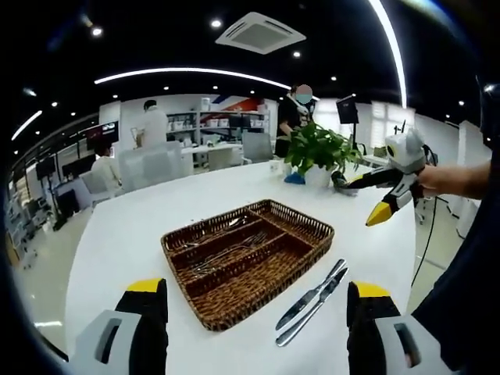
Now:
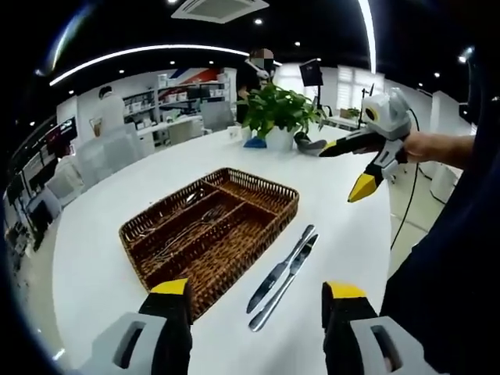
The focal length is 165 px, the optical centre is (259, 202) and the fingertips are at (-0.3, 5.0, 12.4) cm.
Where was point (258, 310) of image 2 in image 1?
[287, 328]
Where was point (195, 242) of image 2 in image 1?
[237, 262]
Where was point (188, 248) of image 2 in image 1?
[230, 266]
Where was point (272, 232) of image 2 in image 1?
[308, 262]
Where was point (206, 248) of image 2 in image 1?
[246, 268]
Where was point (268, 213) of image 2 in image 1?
[306, 245]
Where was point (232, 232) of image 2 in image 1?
[270, 258]
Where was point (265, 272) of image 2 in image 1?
[297, 297]
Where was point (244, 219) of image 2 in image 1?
[282, 249]
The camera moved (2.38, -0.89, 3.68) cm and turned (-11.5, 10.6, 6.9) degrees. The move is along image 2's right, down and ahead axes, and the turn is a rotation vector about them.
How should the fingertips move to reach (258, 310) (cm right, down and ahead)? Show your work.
Match in image 1: (287, 328)
Lens distortion: too large to triangulate
Depth by eye ≈ 19.9 cm
Right of the camera ≈ -0.1 cm
Down from the camera ≈ 15.4 cm
Offset = (right, down, depth) − fingertips = (-0.1, 15.4, 19.9) − (-0.3, 5.0, 12.4) = (0.2, 10.4, 7.5) cm
Is that point where the fingertips would close? no
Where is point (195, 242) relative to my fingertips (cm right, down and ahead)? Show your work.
Match in image 1: (237, 262)
Lens distortion: too large to triangulate
Depth by eye ≈ 26.1 cm
Right of the camera ≈ -10.8 cm
Down from the camera ≈ 6.8 cm
Offset = (right, down, depth) − fingertips = (-10.8, 6.8, 26.1) − (-0.3, 5.0, 12.4) = (-10.5, 1.8, 13.7) cm
Is that point where the fingertips would close? no
